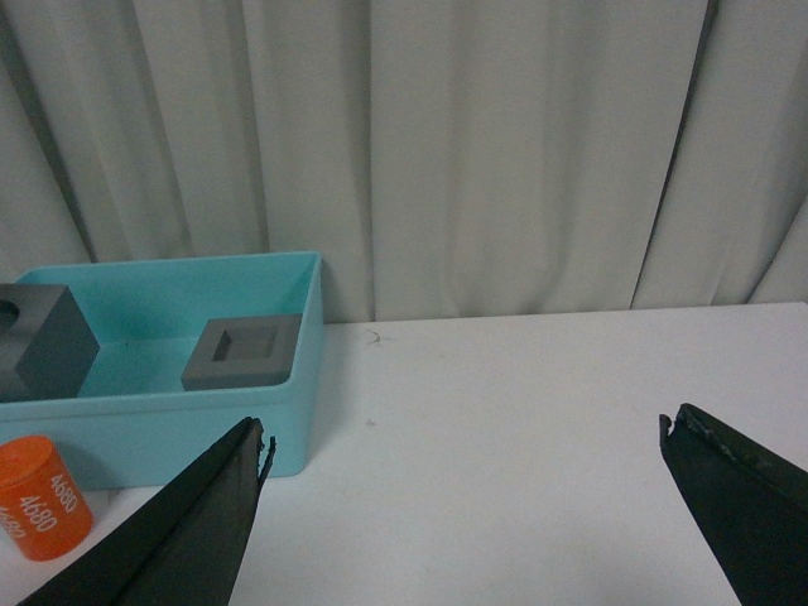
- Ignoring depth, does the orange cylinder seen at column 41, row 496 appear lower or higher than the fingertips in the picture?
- lower
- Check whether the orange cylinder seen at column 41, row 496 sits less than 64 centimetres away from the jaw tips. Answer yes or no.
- yes
